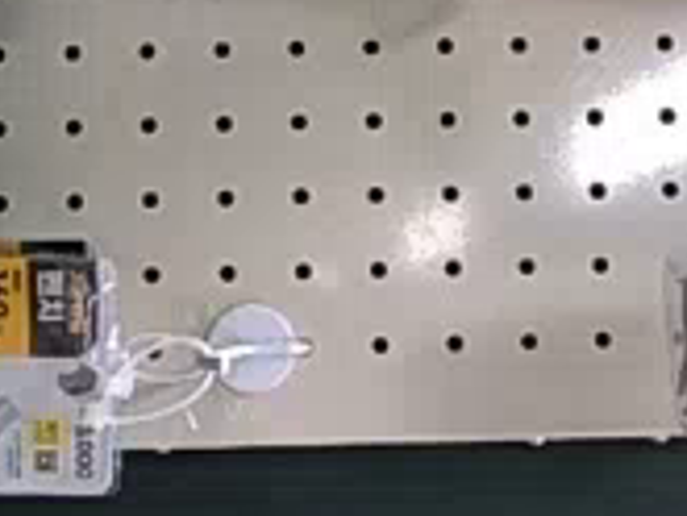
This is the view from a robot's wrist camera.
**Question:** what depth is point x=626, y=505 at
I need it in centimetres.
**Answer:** Estimated at 38.8 centimetres.

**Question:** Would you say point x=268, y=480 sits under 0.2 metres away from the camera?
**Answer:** no

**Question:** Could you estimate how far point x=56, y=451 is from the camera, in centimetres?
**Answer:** About 25.0 centimetres from the camera.

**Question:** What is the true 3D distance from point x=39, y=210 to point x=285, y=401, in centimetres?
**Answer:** Somewhere around 12.0 centimetres.

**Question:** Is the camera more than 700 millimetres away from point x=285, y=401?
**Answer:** no

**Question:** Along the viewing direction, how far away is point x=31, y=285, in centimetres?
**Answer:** The camera is 24.5 centimetres from point x=31, y=285.

